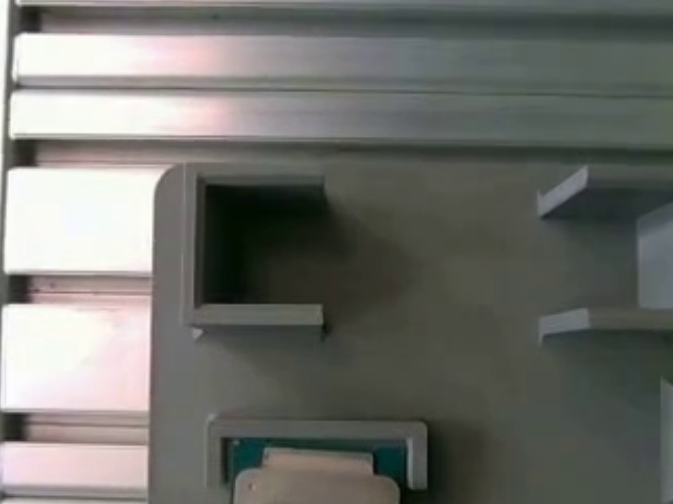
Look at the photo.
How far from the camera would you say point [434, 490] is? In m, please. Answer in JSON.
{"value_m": 0.224}
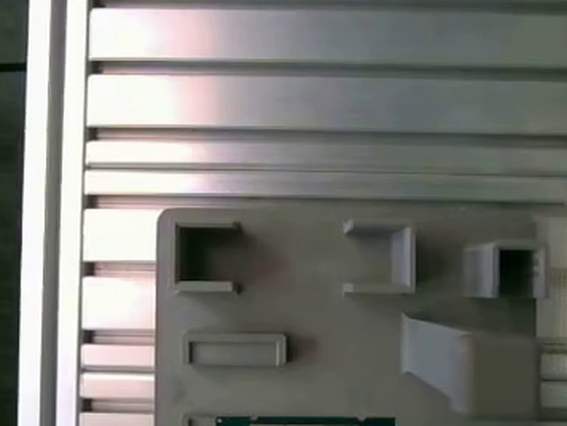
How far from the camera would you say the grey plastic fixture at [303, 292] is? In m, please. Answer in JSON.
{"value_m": 0.360}
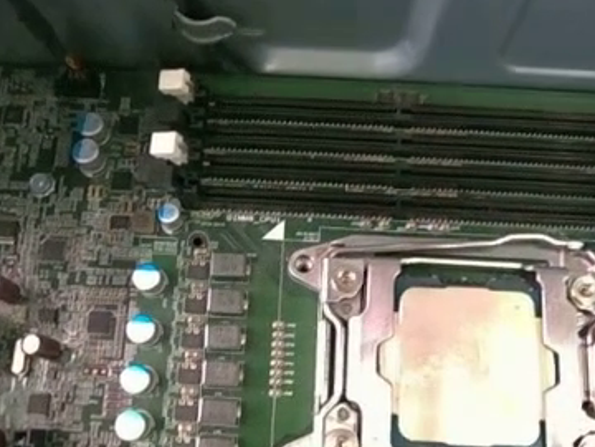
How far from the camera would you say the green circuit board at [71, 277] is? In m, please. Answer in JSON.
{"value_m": 0.194}
